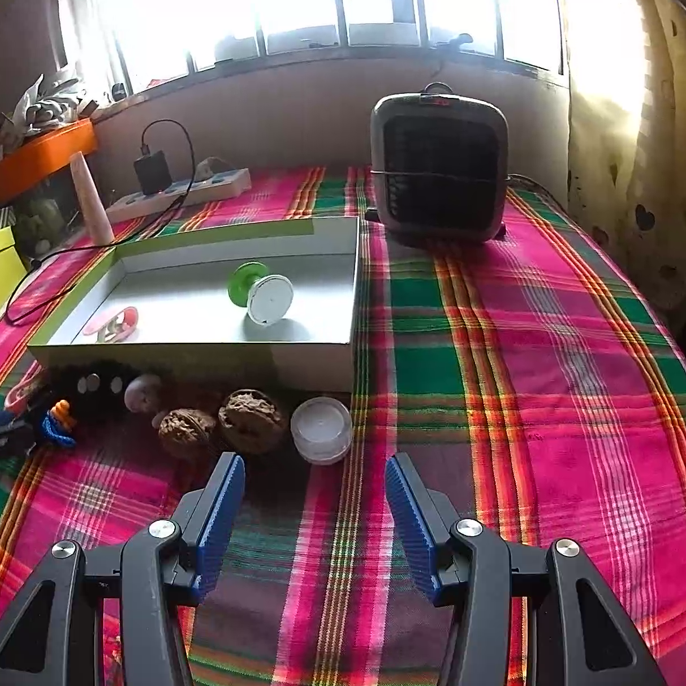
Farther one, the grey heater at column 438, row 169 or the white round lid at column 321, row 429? The grey heater.
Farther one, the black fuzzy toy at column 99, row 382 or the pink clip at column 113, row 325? The pink clip.
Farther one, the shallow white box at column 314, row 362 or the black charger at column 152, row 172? The black charger.
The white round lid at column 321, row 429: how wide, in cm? ~2.7 cm.
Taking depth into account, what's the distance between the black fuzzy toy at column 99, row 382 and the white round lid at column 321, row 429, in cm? ~13.4 cm.
